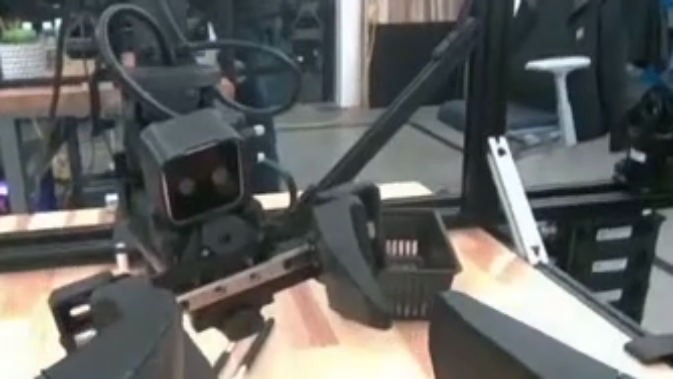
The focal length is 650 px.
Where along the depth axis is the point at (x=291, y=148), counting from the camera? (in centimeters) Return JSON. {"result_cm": 368.4}
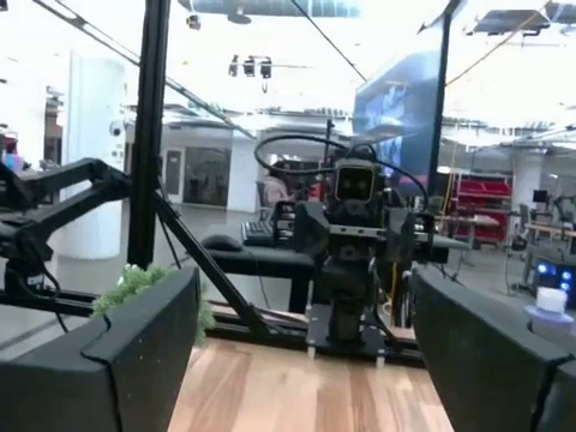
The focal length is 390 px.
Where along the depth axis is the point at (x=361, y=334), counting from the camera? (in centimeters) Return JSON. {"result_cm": 64.2}
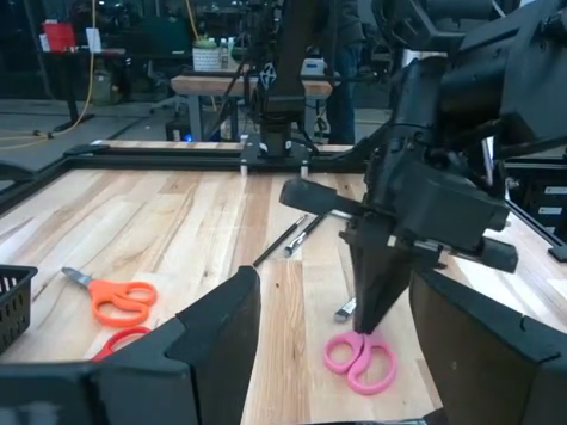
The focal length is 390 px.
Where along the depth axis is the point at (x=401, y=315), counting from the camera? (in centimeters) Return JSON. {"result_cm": 35.4}
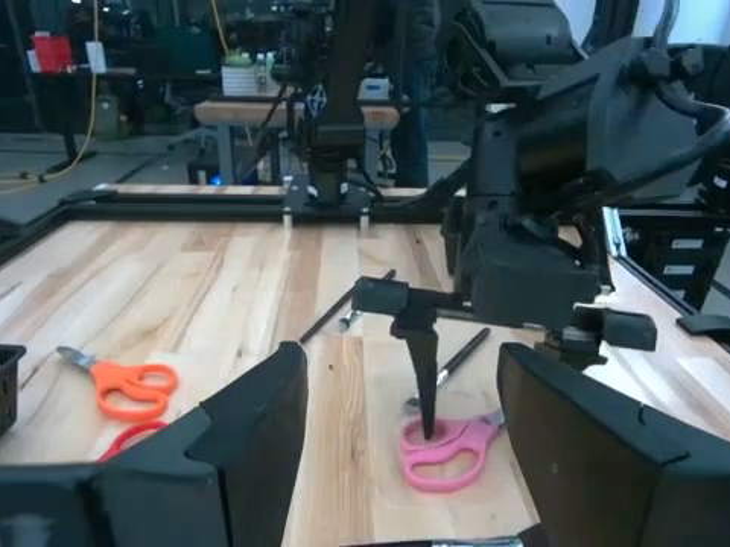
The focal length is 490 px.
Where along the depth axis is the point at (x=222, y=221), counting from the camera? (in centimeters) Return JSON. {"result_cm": 70.5}
